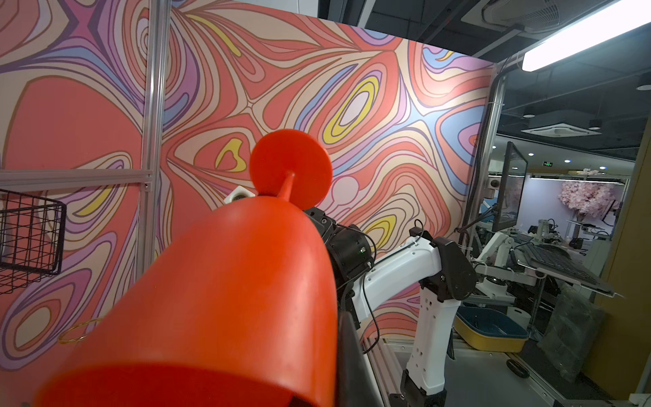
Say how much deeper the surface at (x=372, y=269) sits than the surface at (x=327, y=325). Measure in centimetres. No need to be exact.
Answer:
32
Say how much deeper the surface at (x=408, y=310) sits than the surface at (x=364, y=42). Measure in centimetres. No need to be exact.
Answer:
14
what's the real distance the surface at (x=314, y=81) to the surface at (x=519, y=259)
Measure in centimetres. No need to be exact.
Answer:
76
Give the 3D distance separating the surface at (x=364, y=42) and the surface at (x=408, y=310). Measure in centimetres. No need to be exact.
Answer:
84
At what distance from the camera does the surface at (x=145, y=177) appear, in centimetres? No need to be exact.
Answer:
64
